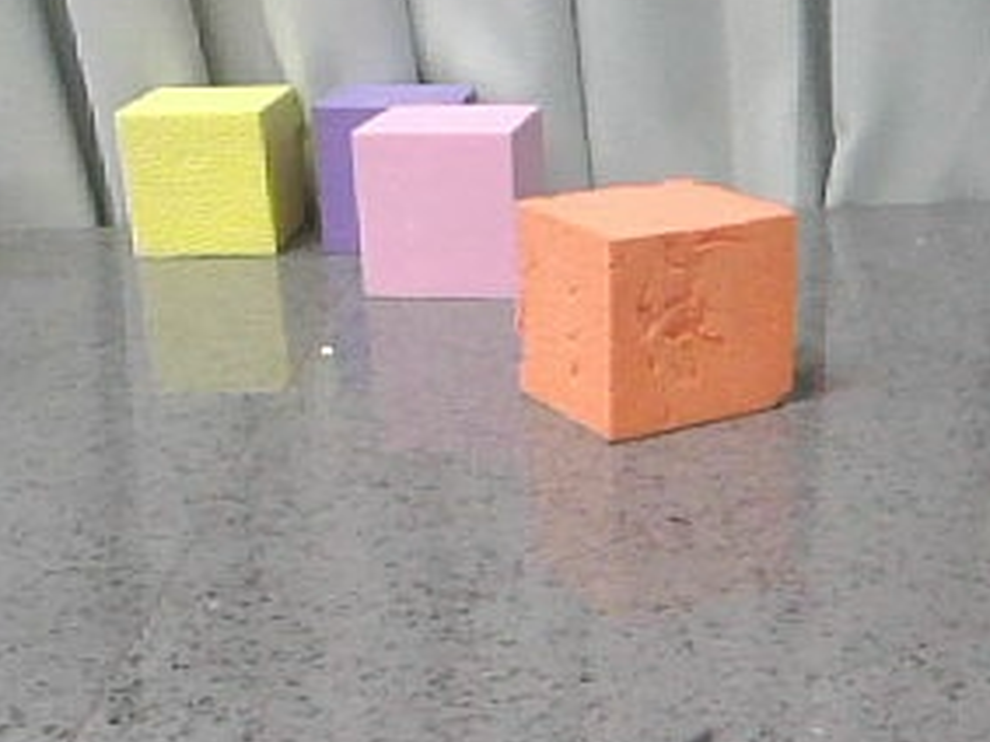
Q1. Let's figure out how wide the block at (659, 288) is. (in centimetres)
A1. I'd put it at 8 centimetres.

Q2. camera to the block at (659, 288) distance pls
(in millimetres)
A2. Maybe 483 millimetres.

